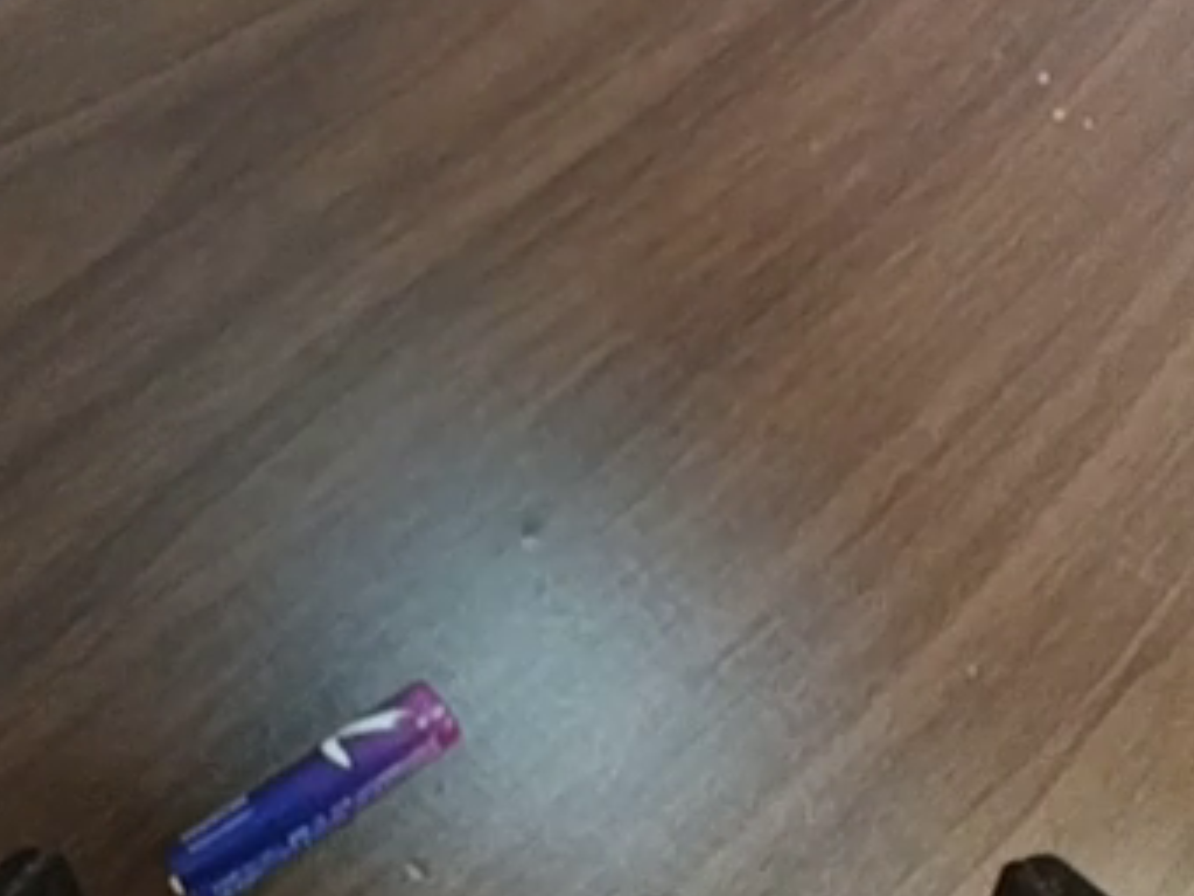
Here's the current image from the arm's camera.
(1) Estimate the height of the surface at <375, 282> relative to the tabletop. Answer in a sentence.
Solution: It's 0.0 cm up.
